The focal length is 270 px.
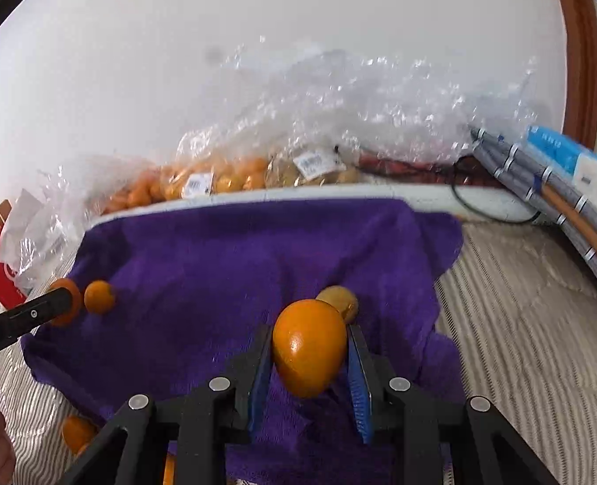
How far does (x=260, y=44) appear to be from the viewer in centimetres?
31.2

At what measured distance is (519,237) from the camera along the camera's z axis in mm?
210

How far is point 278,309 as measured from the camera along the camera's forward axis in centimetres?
18.6

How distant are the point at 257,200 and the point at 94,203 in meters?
0.26

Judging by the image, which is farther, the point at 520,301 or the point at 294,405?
the point at 520,301

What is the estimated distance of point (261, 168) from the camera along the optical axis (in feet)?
1.09

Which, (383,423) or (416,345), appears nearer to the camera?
(383,423)

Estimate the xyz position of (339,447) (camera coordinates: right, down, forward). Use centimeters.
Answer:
(1.7, 9.0, 9.3)

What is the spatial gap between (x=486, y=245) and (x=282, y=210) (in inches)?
7.68

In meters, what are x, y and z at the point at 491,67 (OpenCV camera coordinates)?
(0.285, -0.276, 0.267)

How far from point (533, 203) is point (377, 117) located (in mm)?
207

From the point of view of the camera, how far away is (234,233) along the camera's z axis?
10.23 inches

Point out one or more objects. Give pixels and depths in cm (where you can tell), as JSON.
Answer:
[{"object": "small yellowish fruit", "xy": [342, 301]}, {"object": "small orange", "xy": [98, 296], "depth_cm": 19.9}, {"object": "striped bedding", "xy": [524, 360], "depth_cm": 12.0}, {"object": "smooth oval orange fruit", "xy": [308, 347], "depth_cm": 9.8}, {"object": "blue box", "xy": [569, 162]}, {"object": "towel", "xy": [215, 264], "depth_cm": 23.8}]

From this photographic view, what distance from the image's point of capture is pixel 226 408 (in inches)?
2.72

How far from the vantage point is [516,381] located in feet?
0.37

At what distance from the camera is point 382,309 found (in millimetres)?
165

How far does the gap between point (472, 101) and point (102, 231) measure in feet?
1.64

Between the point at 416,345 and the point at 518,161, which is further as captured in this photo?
the point at 518,161
